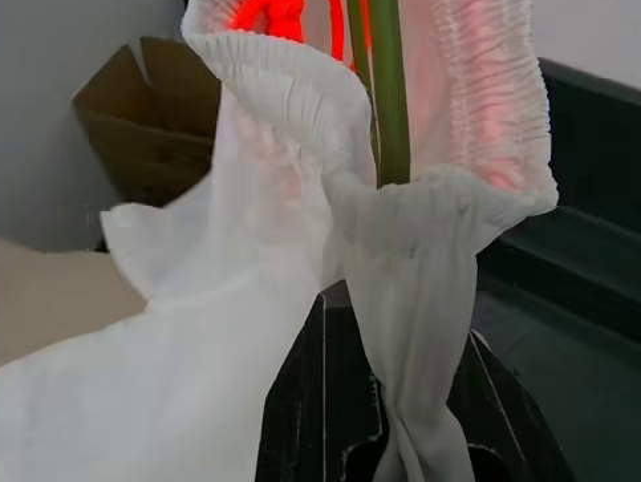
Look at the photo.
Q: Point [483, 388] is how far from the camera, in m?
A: The camera is 0.062 m from point [483, 388].
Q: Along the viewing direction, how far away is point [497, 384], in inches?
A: The camera is 2.5 in from point [497, 384].
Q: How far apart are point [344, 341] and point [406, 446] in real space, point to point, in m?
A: Estimated: 0.015 m.
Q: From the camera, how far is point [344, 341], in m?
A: 0.067 m from the camera.
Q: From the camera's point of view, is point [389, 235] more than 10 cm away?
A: no
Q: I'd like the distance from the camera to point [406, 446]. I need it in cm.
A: The depth is 5.9 cm.
